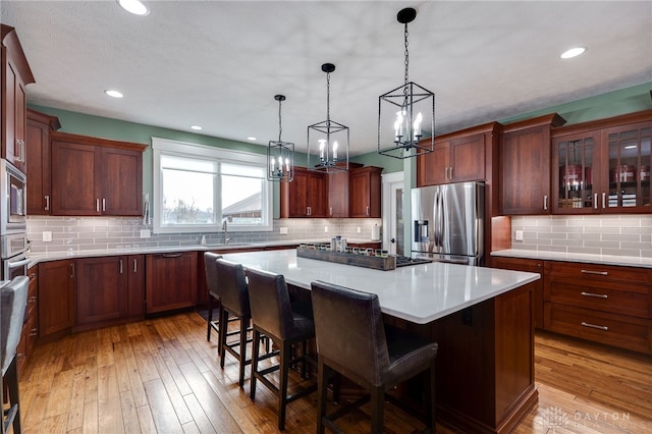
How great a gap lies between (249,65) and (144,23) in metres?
0.81

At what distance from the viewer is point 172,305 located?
4.08 m

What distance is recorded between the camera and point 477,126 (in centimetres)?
387

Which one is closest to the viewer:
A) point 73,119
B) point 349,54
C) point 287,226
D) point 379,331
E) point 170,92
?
point 379,331

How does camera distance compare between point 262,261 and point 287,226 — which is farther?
point 287,226

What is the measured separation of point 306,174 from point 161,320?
11.0 ft

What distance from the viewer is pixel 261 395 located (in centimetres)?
225

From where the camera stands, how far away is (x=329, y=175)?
6.25 meters

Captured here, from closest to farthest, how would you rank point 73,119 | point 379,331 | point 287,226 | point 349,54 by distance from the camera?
point 379,331 < point 349,54 < point 73,119 < point 287,226

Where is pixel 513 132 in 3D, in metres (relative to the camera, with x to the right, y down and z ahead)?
(2.25, -1.01, 3.74)

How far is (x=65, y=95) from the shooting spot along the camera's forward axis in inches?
131

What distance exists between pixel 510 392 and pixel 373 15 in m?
2.52

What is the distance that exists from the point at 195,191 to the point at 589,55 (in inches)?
193

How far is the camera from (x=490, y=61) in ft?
8.75

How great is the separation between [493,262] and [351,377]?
2.88 metres

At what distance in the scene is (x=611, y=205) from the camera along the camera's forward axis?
3.13 meters

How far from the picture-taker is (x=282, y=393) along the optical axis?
1.89 metres

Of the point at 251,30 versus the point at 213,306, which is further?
the point at 213,306

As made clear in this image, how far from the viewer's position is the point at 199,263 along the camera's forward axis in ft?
14.1

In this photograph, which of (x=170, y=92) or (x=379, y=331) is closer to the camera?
(x=379, y=331)

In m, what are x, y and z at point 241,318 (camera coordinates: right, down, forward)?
(-0.63, 0.76, 2.35)

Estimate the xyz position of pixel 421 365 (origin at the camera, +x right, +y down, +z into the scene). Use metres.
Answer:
(0.48, 0.75, 1.57)

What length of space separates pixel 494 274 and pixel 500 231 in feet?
7.00
